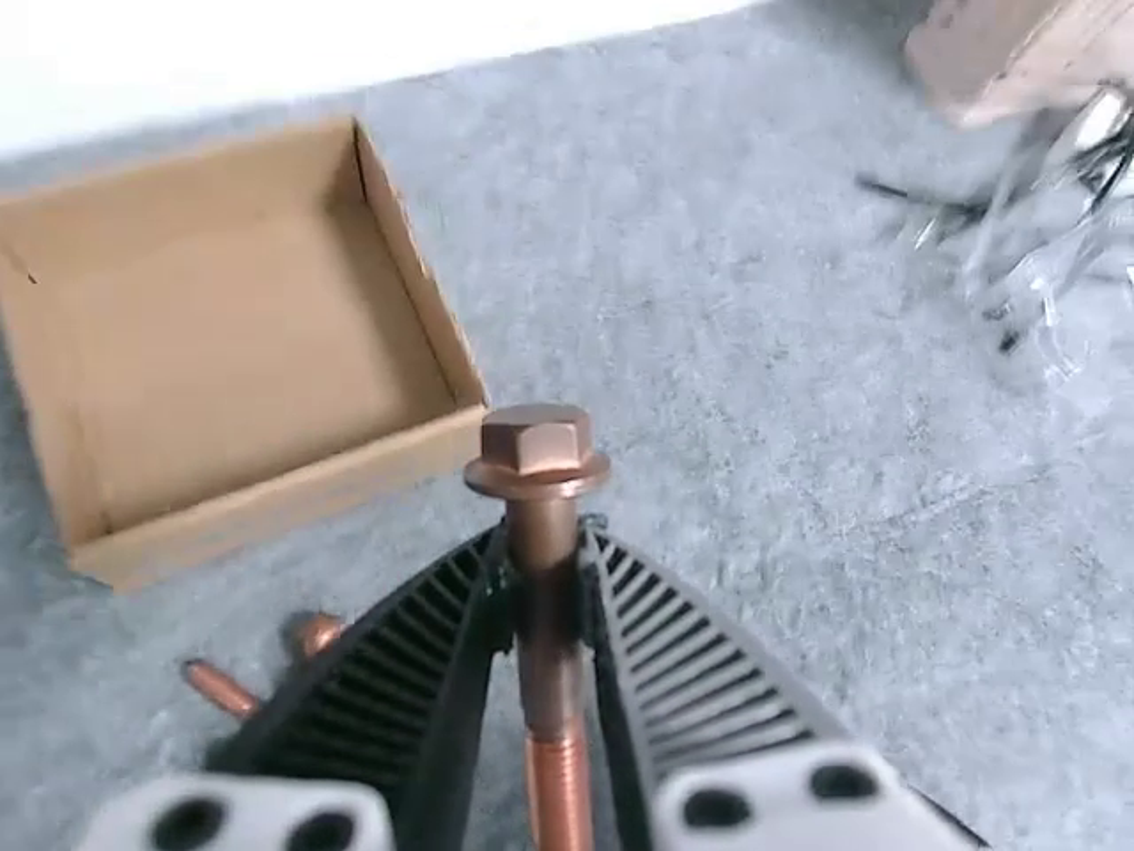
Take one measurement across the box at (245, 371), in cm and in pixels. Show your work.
Physical size ≈ 15.7 cm
Endpoints: (183, 156), (291, 526)
Size in pixels = √((291 − 183)² + (526 − 156)²) = 385 px
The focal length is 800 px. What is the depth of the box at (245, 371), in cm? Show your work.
Depth = focal length × physical size / size in pixels = 800 × 15.7 / 385 = 32.6 cm
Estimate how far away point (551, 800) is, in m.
0.124
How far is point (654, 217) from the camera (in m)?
0.415
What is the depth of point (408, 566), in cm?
33.6
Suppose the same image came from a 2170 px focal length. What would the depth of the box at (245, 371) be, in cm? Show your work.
Depth = focal length × physical size / size in pixels = 2170 × 15.7 / 385 = 88.5 cm
